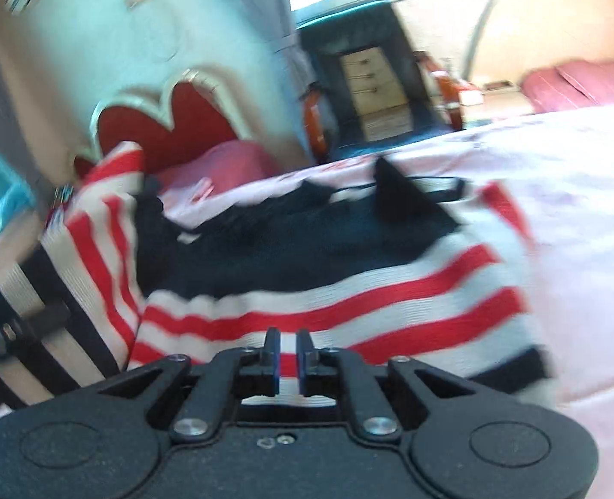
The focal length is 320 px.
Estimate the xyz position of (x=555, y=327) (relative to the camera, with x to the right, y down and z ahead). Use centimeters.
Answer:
(14.4, 4.2, 13.9)

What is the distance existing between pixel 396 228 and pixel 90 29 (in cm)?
210.0

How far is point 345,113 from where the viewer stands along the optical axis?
129.1 cm

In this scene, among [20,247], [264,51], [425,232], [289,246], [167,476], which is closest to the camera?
[167,476]

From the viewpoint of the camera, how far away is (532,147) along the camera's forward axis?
24.2cm

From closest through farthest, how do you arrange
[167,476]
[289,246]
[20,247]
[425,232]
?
[167,476]
[425,232]
[289,246]
[20,247]

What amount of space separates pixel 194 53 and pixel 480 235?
65.26 inches

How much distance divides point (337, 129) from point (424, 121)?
0.387 metres

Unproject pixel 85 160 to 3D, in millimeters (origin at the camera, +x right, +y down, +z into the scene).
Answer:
(-1544, -643, 1803)

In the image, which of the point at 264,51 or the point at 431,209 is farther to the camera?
the point at 264,51

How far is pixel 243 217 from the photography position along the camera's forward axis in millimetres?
331

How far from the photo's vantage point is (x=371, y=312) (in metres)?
0.180

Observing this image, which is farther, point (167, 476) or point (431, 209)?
point (431, 209)

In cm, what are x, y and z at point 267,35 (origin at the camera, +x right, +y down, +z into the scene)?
(-15.0, -91.0, 113.2)

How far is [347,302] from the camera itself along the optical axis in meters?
0.195

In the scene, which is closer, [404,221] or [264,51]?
[404,221]

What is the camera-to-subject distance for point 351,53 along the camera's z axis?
1148 mm

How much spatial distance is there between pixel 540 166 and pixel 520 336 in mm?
182

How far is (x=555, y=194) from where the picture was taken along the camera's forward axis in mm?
198

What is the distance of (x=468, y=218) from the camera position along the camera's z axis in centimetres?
19.5

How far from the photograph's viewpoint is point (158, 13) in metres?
1.173

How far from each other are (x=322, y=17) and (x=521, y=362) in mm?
1424

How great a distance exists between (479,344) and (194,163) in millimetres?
1720
